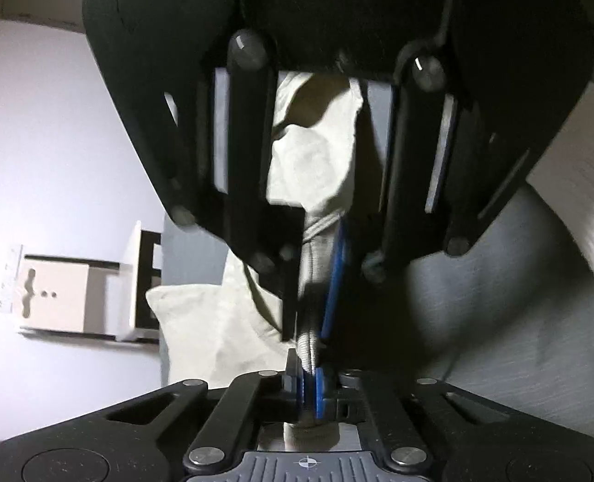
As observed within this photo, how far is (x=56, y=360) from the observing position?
120.2 cm

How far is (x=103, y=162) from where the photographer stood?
1.70 meters

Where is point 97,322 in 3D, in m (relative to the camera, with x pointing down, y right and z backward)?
(0.349, -0.916, -1.359)

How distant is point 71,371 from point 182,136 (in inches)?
64.21

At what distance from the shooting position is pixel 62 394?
1.16 m

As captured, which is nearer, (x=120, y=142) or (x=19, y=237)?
(x=19, y=237)

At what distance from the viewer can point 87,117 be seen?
1.70 meters

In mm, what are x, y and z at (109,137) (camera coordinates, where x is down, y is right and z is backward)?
(-634, -1106, -1766)

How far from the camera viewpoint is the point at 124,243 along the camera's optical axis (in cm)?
162.0

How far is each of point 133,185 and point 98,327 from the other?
820 millimetres

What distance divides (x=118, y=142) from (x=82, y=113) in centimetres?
32.6

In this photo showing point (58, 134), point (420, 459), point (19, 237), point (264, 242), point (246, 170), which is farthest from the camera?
point (58, 134)

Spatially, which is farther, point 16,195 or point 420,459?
point 16,195

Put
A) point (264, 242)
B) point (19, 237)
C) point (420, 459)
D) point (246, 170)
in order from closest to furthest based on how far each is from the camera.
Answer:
point (420, 459) → point (246, 170) → point (264, 242) → point (19, 237)

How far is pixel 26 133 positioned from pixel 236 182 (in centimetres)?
209.3

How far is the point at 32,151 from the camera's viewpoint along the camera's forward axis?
55.85 inches

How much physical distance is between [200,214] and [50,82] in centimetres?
236.2

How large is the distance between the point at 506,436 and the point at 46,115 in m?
2.26

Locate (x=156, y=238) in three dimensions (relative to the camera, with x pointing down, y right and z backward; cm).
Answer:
(-1.8, -54.7, -126.7)

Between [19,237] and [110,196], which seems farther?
[110,196]

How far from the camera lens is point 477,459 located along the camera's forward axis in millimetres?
52

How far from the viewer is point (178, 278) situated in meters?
0.54

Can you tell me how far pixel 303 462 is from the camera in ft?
0.19
